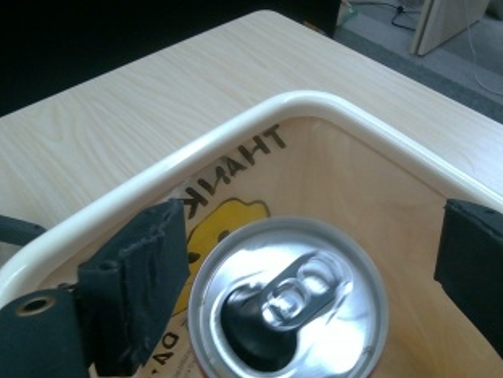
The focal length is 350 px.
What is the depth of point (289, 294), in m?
0.09
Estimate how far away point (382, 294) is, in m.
0.09
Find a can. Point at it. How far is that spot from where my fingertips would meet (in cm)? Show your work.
Where the fingertips would meet: at (307, 220), depth: about 11.2 cm
Can: at (289, 310), depth: about 9.1 cm
Forward = object depth - fingertip depth = 9.1 - 11.2 = -2.1 cm
Right of the fingertips: about -0.6 cm
Down from the fingertips: about 2.2 cm
Distance = sqrt(forward^2 + right^2 + down^2) = sqrt((-2.1)^2 + (-0.6)^2 + 2.2^2) = 3.1 cm
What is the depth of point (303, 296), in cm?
9.3
